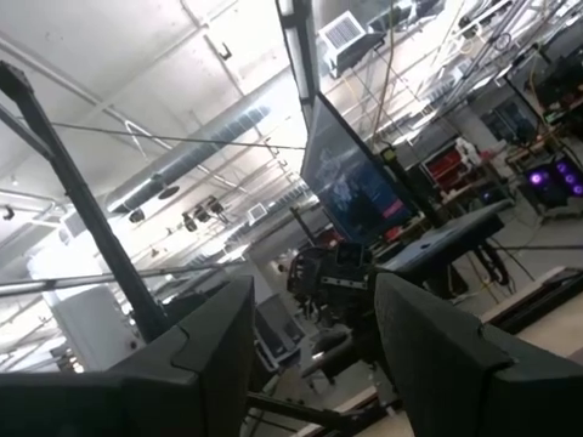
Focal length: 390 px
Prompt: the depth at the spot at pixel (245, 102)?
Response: roughly 3794 millimetres

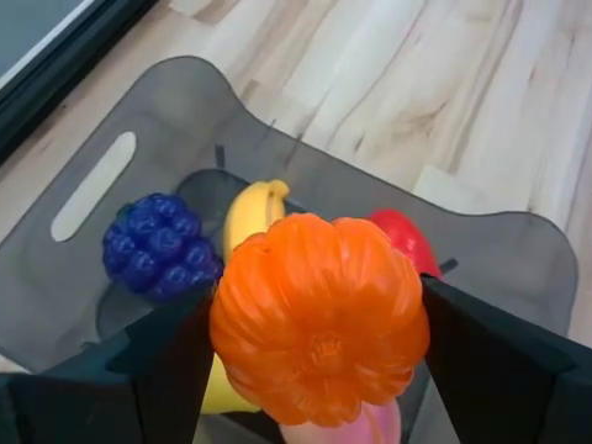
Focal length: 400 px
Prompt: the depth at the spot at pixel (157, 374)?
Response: roughly 66 millimetres

